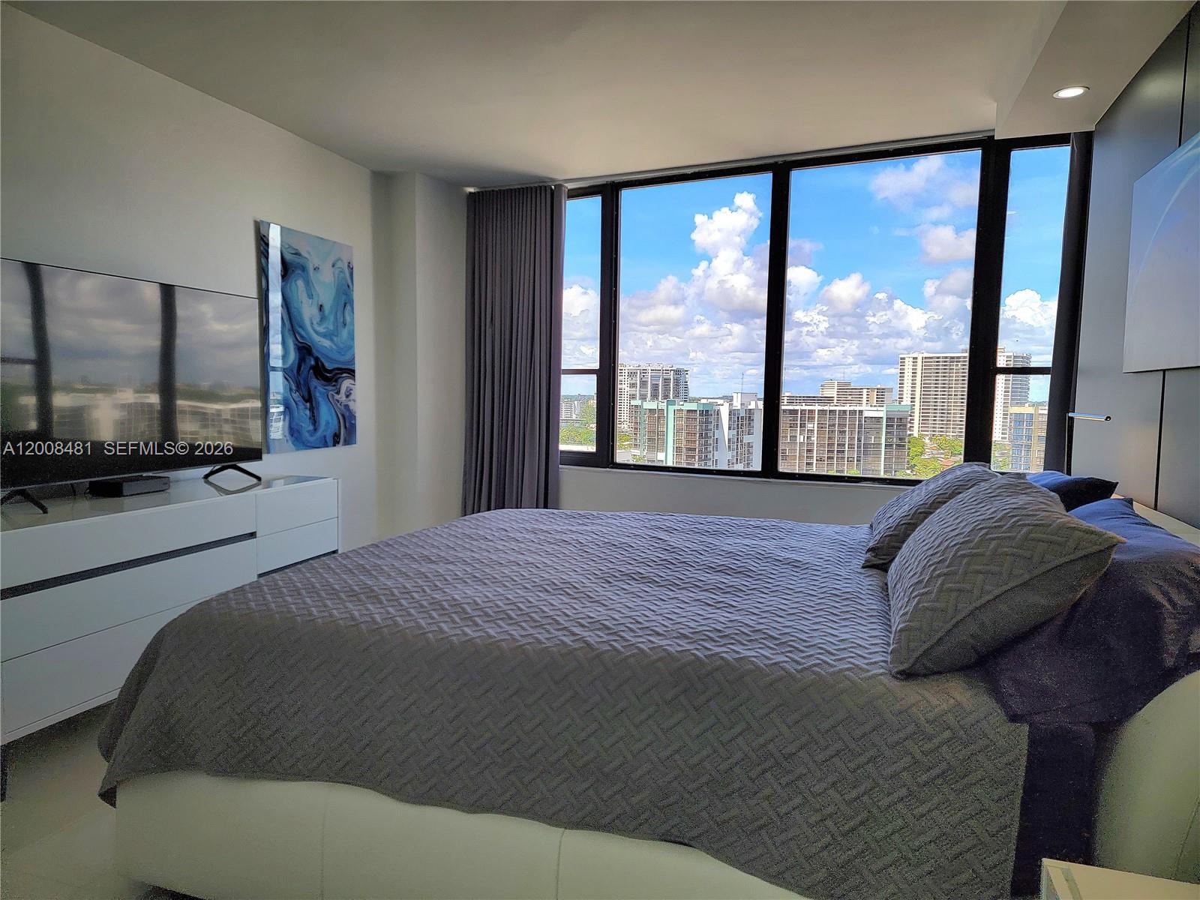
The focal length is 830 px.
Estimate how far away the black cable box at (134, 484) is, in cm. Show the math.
Opposite edges: (87, 490), (170, 482)
Real size ≈ 32.3 cm
Size in the image = √((170 − 87)² + (490 − 482)²) = 83 px
Distance = focal length × real size / size in the image = 830 × 32.3 / 83 = 323.0 cm
